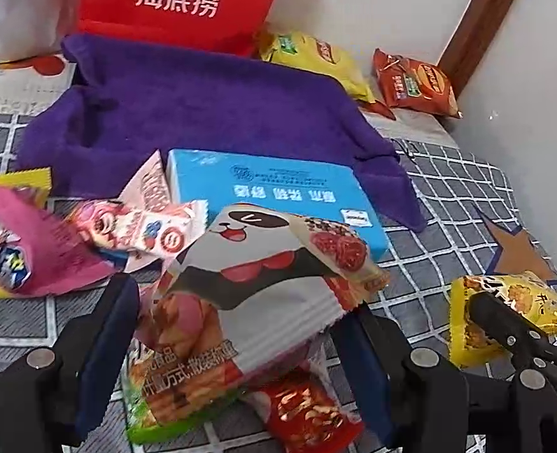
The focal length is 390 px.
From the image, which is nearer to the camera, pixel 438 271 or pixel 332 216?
pixel 332 216

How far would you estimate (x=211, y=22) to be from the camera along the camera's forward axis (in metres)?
0.41

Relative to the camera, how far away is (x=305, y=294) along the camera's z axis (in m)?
0.09

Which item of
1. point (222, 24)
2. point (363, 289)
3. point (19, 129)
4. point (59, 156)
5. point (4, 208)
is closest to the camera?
point (363, 289)

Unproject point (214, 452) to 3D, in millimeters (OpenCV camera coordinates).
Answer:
(-32, 128, 191)

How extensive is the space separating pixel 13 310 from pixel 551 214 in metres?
0.74

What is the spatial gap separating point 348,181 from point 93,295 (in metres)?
0.21

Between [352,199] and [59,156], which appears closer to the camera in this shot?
[59,156]

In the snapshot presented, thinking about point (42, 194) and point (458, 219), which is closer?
point (42, 194)

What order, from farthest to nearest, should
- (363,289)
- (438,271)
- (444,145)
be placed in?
(444,145), (438,271), (363,289)

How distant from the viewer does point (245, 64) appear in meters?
0.45

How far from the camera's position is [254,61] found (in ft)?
1.49

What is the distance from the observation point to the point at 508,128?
64.1 cm

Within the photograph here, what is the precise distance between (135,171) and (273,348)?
0.745ft

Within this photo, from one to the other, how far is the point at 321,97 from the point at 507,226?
325 millimetres

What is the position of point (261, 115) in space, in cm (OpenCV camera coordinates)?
(-1.9, -12.7, 43.6)

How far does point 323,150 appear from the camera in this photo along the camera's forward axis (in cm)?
43.1

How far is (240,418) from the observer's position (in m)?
0.21

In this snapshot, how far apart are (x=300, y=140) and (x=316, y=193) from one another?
6.41 inches

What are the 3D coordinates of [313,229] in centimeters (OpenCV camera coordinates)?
(0.9, 0.1, 10.6)

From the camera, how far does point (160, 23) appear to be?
396mm

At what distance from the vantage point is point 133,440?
17.7 centimetres
